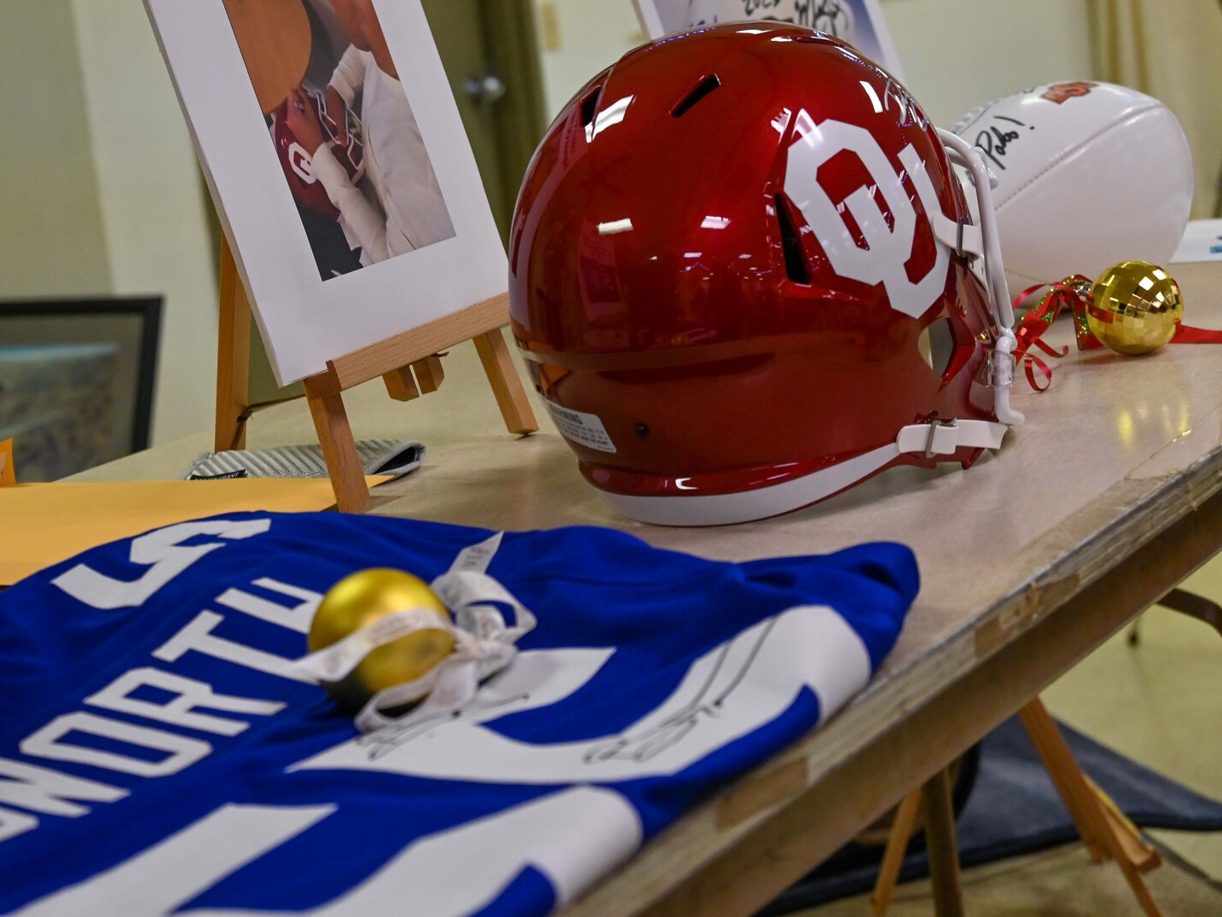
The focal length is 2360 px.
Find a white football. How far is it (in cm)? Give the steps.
Location: (1082, 177)
Edge pixels: (956, 135), (1191, 201)
Apparent size = sqrt((1191 - 956)^2 + (201 - 135)^2) = 244 px
Physical size: about 17.4 cm
Depth = focal length * physical size / apparent size = 2360 * 17.4 / 244 = 168.3 cm
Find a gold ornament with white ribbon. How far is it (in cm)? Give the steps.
Location: (414, 640)
Edge pixels: (299, 674), (521, 604)
Apparent size = sqrt((521 - 299)^2 + (674 - 604)^2) = 233 px
Physical size: about 10.7 cm
Depth = focal length * physical size / apparent size = 2360 * 10.7 / 233 = 108.4 cm
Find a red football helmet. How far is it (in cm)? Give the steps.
Location: (756, 280)
Edge pixels: (548, 136), (999, 443)
Apparent size = sqrt((999 - 548)^2 + (443 - 136)^2) = 546 px
Physical size: about 30.0 cm
Depth = focal length * physical size / apparent size = 2360 * 30.0 / 546 = 129.7 cm
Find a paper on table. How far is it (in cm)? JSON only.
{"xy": [91, 520], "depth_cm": 153.8}
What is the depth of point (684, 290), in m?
1.27
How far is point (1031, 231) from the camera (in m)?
1.68
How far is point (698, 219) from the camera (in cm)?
127.1
